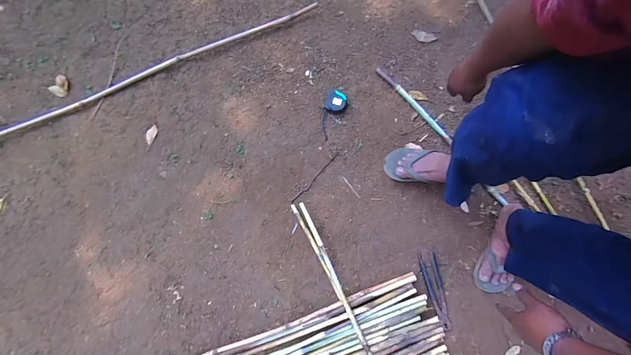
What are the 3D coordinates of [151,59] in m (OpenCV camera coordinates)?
(-0.590, -0.426, 1.043)

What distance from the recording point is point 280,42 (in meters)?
1.054

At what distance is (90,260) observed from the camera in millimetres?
900

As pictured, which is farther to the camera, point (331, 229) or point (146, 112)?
point (146, 112)

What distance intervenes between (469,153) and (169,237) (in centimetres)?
86.7

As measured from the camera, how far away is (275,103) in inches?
39.31

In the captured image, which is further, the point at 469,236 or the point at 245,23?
the point at 245,23

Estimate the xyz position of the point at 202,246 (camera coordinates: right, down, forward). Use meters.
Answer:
(-0.353, 0.217, 0.905)

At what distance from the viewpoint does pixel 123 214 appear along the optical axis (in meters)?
0.930

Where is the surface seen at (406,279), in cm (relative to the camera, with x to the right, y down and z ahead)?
(26.8, 30.0, 84.8)

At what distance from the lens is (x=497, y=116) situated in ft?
1.387

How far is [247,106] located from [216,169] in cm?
24.1

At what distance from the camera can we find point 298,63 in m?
1.025

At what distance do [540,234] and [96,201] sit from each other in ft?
4.124

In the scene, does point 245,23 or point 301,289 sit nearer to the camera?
point 301,289

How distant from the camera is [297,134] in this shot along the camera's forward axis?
96.3 centimetres

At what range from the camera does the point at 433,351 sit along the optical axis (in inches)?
31.80

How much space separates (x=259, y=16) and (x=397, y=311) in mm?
1099

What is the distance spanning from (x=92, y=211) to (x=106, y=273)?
0.208 meters

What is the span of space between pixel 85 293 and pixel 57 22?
3.298ft

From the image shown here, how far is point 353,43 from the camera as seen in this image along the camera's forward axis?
1027mm
